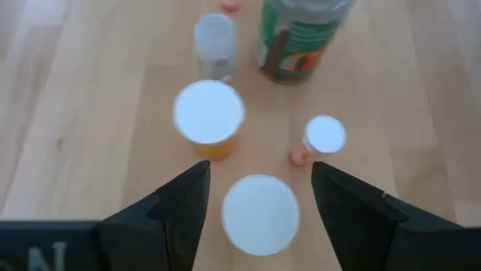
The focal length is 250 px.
Operator: Would denying that the small white-capped bottle at (323, 142) is to the left of the white bottle at (216, 27) be a mistake?
Robot: No
Operator: Which way would a fan aimed from the white bottle at (216, 27) at the small white-capped bottle at (323, 142) push the air, right or left as seen by the camera?
Robot: Right
